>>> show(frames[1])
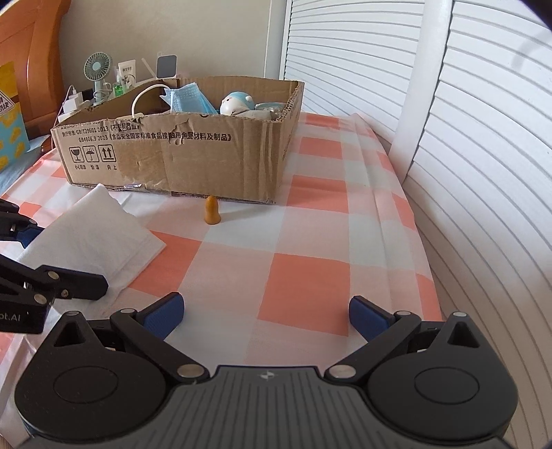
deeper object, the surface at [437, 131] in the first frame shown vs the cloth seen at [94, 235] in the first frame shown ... surface at [437, 131] in the first frame shown
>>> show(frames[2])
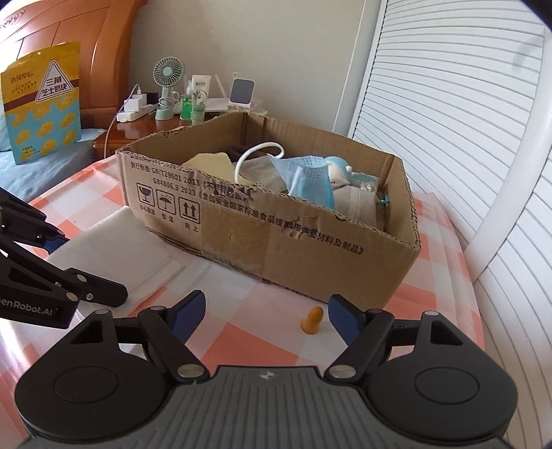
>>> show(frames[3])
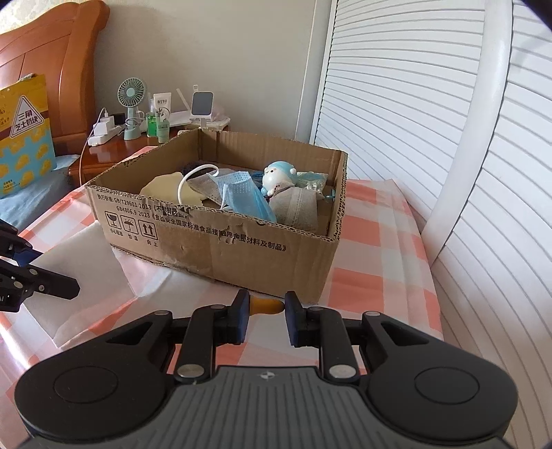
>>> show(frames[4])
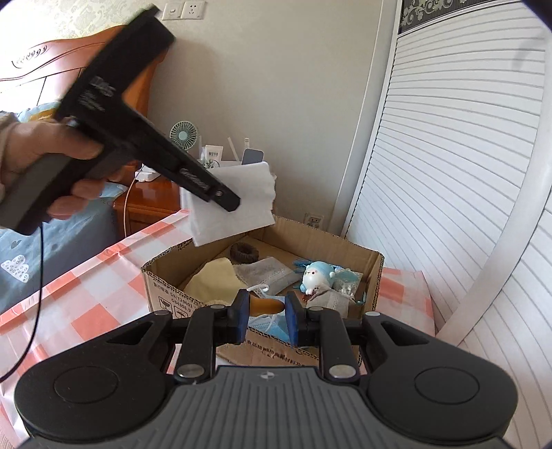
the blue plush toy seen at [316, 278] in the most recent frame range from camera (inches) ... 13.8
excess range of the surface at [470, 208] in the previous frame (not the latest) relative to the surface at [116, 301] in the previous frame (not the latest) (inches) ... 2.3
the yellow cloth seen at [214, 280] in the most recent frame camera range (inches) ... 12.7
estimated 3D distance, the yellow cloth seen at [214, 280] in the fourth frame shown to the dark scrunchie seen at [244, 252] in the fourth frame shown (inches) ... 4.5
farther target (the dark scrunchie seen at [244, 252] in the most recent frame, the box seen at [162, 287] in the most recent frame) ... dark scrunchie
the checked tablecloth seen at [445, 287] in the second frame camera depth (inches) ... 8.8
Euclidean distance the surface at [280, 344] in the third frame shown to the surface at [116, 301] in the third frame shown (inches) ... 5.8
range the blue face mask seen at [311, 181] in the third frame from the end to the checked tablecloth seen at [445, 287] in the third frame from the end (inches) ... 7.7
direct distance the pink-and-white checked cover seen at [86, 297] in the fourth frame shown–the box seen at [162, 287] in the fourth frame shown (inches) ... 6.4
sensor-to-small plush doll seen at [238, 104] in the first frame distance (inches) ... 11.8
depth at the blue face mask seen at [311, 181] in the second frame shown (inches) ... 6.5
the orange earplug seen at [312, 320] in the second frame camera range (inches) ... 6.6
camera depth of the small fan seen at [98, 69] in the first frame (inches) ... 22.2
